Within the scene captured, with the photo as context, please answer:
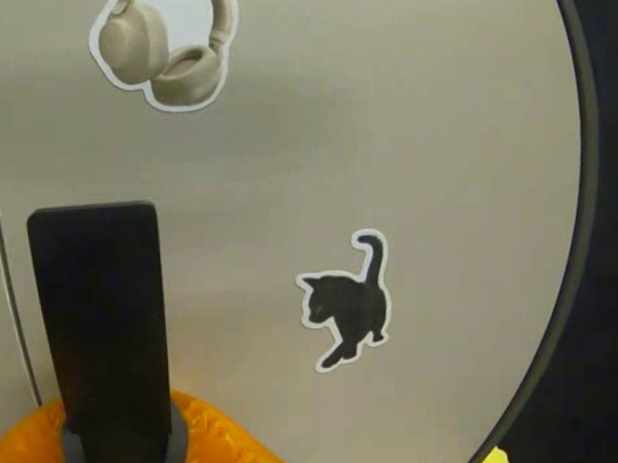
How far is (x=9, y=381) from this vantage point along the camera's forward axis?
0.389ft

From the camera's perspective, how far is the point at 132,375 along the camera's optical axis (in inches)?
3.74

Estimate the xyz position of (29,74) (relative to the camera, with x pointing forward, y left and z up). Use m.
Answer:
(0.094, 0.076, 0.053)

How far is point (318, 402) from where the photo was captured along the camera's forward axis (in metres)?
0.170

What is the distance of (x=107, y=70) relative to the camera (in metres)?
0.103

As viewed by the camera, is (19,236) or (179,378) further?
(179,378)

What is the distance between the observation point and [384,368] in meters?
0.176

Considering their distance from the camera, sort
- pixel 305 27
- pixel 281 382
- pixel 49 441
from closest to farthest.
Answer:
1. pixel 49 441
2. pixel 305 27
3. pixel 281 382

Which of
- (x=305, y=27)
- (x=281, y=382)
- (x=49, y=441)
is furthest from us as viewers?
(x=281, y=382)

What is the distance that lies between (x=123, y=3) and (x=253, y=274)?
10.5 cm

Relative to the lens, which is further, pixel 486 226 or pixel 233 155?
pixel 486 226

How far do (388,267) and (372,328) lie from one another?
0.028m

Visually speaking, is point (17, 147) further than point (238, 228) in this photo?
No

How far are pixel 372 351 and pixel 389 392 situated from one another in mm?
34

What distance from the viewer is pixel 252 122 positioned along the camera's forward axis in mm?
124

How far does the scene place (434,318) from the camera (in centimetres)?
17.8

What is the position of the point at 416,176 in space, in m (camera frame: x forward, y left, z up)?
(0.151, -0.040, 0.021)

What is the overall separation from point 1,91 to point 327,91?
10.1 cm

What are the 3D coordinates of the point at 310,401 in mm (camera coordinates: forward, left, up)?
(168, -7, -80)

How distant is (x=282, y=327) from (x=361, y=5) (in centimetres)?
12.8

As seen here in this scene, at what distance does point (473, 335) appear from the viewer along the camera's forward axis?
19.4cm

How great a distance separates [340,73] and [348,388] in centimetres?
13.8

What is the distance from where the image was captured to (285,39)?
0.121 metres
